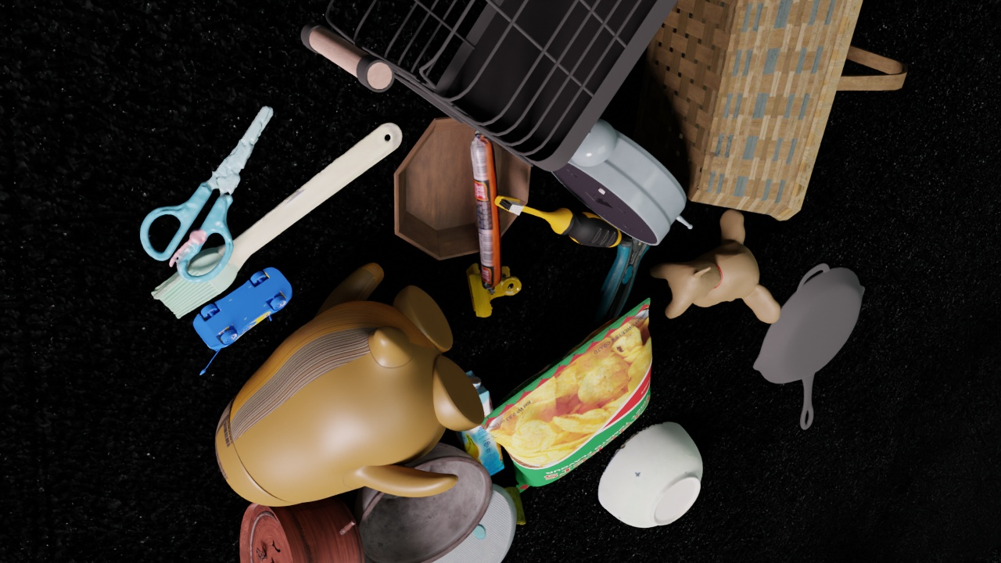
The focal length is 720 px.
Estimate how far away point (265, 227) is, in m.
0.531
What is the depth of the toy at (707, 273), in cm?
77.9
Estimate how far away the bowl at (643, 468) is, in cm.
95.9
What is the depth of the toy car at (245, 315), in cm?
55.7
